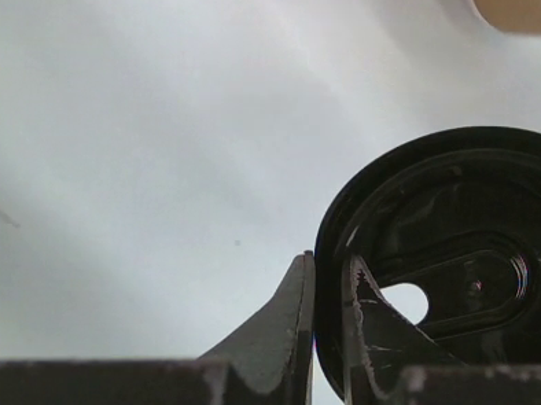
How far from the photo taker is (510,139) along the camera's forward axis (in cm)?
12.3

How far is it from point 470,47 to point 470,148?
207 millimetres

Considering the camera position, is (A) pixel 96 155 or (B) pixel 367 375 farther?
(A) pixel 96 155

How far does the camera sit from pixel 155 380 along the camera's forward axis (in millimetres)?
35

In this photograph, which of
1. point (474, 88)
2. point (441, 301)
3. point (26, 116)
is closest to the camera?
point (441, 301)

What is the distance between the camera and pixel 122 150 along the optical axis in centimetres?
29.3

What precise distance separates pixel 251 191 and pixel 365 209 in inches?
6.95

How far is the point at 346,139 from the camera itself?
306mm

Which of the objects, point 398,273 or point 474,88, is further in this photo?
point 474,88

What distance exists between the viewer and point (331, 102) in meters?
0.301

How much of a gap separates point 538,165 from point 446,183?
23mm

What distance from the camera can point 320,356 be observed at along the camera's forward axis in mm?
137

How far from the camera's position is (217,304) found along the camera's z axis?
0.316m

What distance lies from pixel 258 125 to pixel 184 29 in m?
0.062

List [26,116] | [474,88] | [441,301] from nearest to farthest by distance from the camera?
1. [441,301]
2. [26,116]
3. [474,88]

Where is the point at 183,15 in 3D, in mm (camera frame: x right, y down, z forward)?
(-44, -96, 284)

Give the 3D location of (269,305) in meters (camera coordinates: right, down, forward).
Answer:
(0.000, 0.020, 0.107)

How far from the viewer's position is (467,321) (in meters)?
0.143

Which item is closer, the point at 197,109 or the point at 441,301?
the point at 441,301

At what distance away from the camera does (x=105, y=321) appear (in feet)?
1.017

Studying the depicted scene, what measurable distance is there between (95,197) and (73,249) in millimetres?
31

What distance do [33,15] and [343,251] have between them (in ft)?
0.722

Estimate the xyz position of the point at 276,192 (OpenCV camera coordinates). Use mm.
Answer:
(4, -5, 308)
